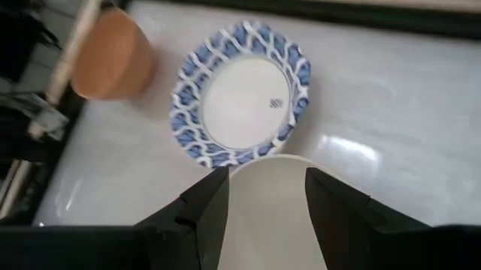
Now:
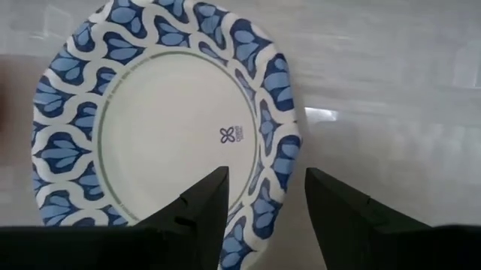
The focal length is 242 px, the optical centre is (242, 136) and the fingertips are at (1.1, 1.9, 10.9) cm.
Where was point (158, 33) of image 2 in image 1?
[252, 45]
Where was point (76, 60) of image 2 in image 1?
[208, 51]
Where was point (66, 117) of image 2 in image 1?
[193, 78]
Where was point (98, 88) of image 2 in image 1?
[212, 68]
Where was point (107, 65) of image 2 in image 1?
[221, 57]
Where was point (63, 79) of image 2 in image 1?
[198, 59]
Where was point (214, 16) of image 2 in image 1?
[282, 41]
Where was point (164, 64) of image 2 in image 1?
[250, 62]
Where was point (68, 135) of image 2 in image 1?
[191, 88]
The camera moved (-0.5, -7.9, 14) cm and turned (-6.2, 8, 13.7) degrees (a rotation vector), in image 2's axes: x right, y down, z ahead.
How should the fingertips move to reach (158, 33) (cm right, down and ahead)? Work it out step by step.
Same point in image 1: (252, 45)
Lens distortion: small
Corrected for the turn = (252, 45) rotated by (6.2, -8, -13.7) degrees = (192, 17)
Disparity in x = 192 - 158 = 34 px
Pixels from centre = 192 - 242 = -50 px
Depth = (focal length · move right - pixels from centre · move ahead) / disparity = (242 · (-0.5) - (-50) · 14) / 34 = (-121 - (-700)) / 34 = 579 / 34 = 17.0 cm
Right of the camera = (x - centre x) · depth / focal length = (158 - 242) · 17.0 / 242 = -5.9 cm
Down from the camera = (y - centre y) · depth / focal length = (33 - 136) · 17.0 / 242 = -7.2 cm
From the fingertips = (right, down, depth) - fingertips = (-5.9, -7.2, 17.0) - (1.1, 1.9, 10.9) = (-7.0, -9.1, 6.1) cm
Between the fingers? no
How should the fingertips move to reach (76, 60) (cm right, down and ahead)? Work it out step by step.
Same point in image 1: (208, 51)
Lens distortion: small
Corrected for the turn = (208, 51) rotated by (6.2, -8, -13.7) degrees = (146, 32)
Disparity in x = 146 - 76 = 70 px
Pixels from centre = 146 - 242 = -96 px
Depth = (focal length · move right - pixels from centre · move ahead) / disparity = (242 · (-0.5) - (-96) · 14) / 70 = (-121 - (-1344)) / 70 = 1223 / 70 = 17.5 cm
Right of the camera ≈ -12.2 cm
Down from the camera ≈ -5.5 cm
From the fingertips = (right, down, depth) - fingertips = (-12.2, -5.5, 17.5) - (1.1, 1.9, 10.9) = (-13.3, -7.4, 6.6) cm
Between the fingers? no
